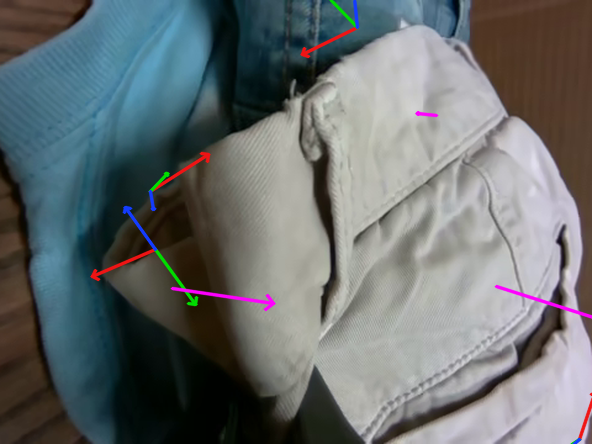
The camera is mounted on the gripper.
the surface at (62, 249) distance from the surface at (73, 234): 0.4cm
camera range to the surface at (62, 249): 9.1cm
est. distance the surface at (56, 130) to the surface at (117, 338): 5.6cm
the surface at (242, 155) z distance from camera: 7.8cm
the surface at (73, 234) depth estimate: 9.3cm
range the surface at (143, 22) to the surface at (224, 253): 7.0cm
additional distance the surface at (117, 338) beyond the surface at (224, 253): 2.7cm
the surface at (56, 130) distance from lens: 8.6cm
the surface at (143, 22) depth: 10.3cm
